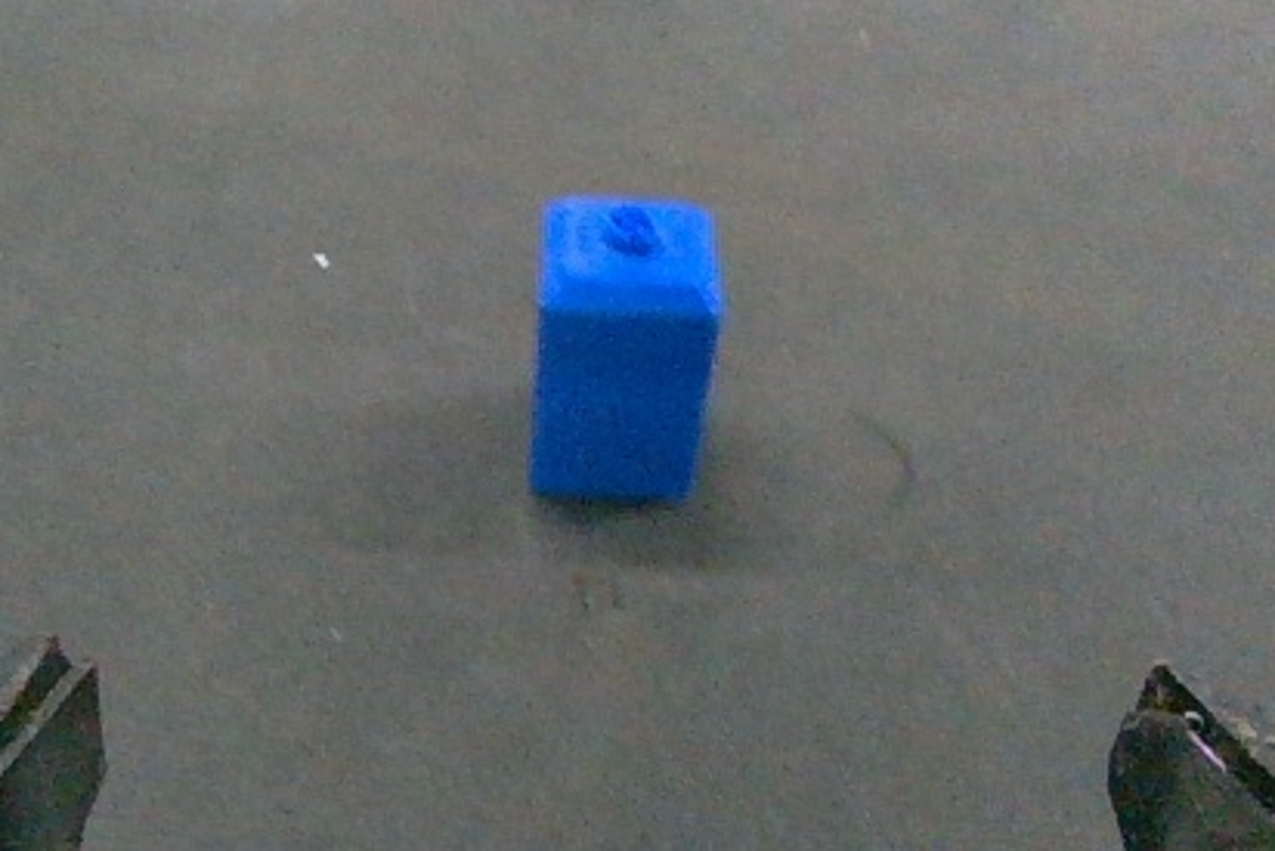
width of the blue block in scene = 1.7 inches
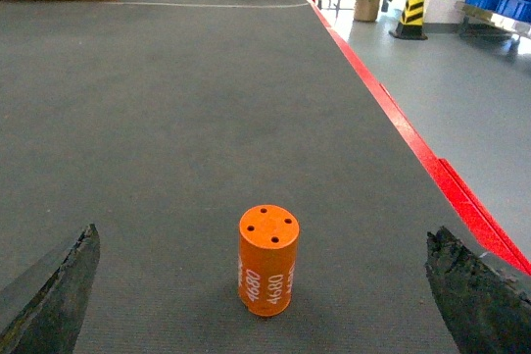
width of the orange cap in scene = 1.6 inches
